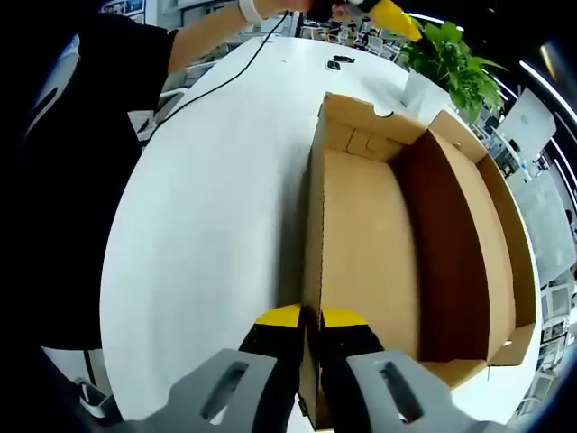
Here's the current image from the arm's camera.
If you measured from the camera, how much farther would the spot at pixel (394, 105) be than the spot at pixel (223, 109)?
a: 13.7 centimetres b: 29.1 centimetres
a
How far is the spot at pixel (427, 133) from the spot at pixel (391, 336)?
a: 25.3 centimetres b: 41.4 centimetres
a
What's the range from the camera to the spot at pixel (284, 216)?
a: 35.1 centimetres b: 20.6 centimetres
b
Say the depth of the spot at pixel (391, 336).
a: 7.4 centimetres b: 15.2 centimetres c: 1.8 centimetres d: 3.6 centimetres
b
